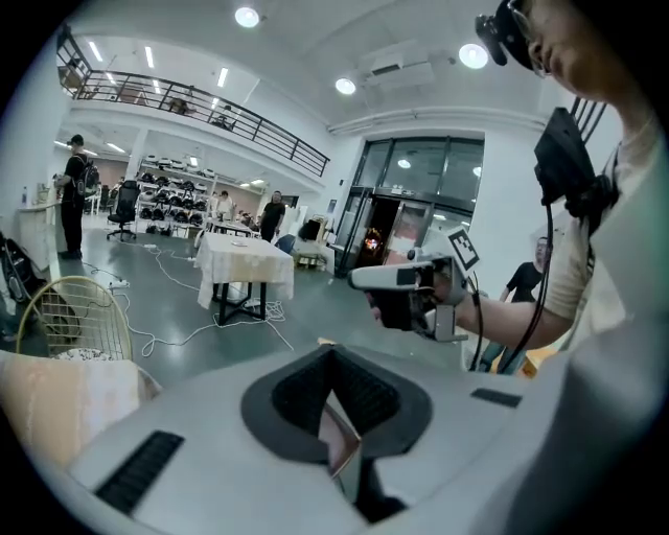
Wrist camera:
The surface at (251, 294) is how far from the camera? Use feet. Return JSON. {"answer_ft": 6.2}
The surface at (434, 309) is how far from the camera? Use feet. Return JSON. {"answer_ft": 0.6}
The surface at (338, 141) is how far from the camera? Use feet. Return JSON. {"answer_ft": 15.2}
